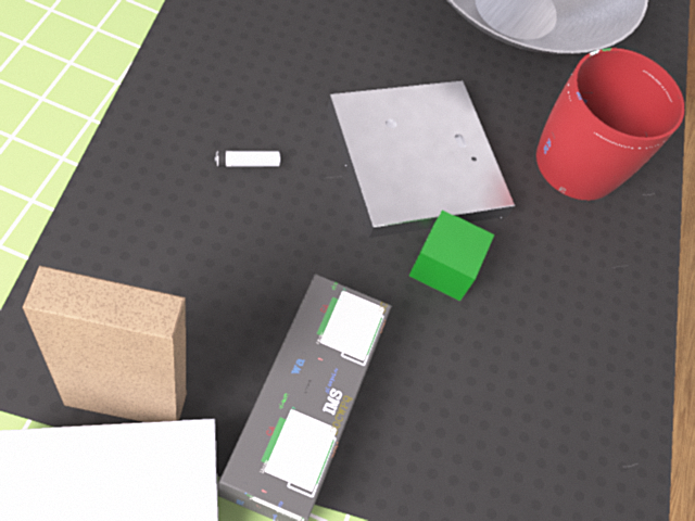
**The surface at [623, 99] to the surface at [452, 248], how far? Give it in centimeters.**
About 19.6 cm.

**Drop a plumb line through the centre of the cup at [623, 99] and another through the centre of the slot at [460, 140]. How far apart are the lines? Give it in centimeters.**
About 10.0 cm.

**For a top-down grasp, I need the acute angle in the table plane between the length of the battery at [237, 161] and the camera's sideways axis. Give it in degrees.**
About 7°.

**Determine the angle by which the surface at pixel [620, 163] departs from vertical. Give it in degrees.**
About 2°.

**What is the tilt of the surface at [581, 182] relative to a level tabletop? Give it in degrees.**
About 83°.

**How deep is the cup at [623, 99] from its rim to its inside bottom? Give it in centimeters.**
About 8.3 cm.

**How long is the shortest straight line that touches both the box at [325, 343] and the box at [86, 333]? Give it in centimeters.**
About 3.9 cm.

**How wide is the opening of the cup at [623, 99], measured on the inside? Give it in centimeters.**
About 7.7 cm.

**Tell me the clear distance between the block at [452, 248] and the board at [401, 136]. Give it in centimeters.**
About 0.4 cm.

